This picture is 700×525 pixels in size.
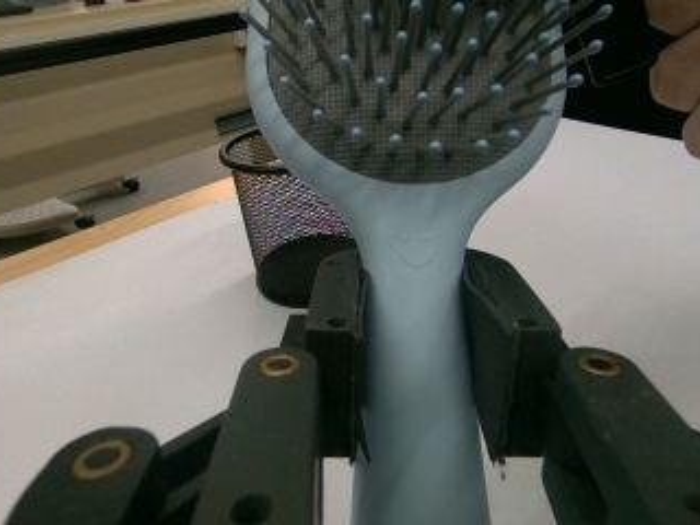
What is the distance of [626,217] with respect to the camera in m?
0.36

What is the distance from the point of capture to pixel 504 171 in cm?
9.2

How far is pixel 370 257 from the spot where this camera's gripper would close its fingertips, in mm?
23

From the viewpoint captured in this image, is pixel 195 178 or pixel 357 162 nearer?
pixel 357 162

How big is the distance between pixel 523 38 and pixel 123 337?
0.977 feet

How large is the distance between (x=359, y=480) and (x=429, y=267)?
0.142 feet

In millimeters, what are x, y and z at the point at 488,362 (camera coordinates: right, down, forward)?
(24, 18, 83)

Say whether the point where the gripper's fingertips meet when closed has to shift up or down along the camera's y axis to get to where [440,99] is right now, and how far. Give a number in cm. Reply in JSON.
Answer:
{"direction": "up", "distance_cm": 3.8}

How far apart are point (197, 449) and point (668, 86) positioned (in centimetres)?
15.8

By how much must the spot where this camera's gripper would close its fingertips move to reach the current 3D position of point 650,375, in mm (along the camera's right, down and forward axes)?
(139, 49, 121)

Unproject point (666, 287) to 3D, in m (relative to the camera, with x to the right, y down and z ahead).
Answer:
(0.196, 0.016, 0.288)

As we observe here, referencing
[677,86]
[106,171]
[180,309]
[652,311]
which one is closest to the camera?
[677,86]

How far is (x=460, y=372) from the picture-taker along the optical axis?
0.297 feet

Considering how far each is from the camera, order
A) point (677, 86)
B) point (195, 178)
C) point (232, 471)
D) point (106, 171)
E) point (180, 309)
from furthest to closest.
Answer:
point (195, 178) → point (106, 171) → point (180, 309) → point (677, 86) → point (232, 471)

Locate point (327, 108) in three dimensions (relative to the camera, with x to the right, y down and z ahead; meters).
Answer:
(-0.004, -0.029, 0.090)

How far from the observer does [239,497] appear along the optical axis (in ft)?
0.16

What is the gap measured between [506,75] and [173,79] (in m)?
1.49

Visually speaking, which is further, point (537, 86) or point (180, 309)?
point (180, 309)

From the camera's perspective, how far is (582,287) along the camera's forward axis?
297 millimetres

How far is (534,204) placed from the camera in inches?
15.57

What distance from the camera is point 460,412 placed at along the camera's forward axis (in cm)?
8.9

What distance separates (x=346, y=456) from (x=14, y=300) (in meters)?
0.37

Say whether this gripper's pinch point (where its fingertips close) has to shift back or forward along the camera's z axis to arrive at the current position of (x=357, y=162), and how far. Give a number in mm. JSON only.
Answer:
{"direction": "back", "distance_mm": 22}

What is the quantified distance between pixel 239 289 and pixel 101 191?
6.430 ft

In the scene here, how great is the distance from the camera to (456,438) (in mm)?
87

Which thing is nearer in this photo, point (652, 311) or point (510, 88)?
point (510, 88)

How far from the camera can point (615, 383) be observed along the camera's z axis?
0.214 ft
